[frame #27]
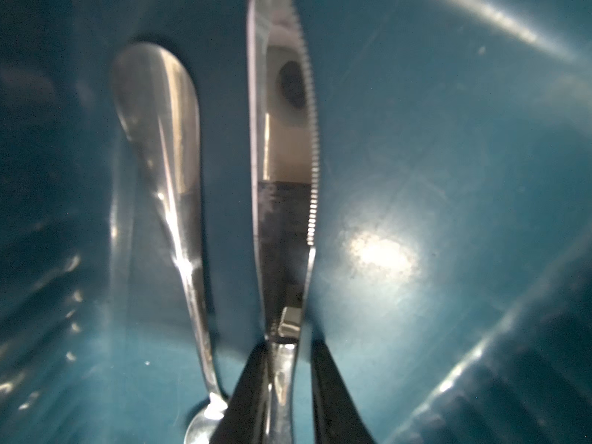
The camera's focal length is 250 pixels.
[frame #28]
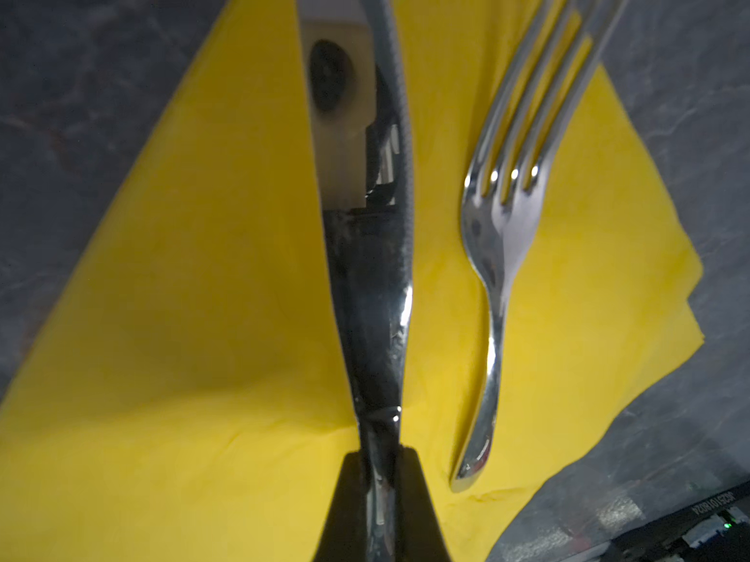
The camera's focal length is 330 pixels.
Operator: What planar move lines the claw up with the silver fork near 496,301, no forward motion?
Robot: About 37mm to the right and 42mm up.
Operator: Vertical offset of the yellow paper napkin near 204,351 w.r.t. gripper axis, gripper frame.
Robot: Looks like 38mm up.
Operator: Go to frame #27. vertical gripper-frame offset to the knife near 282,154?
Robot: 73mm up in the tool frame.
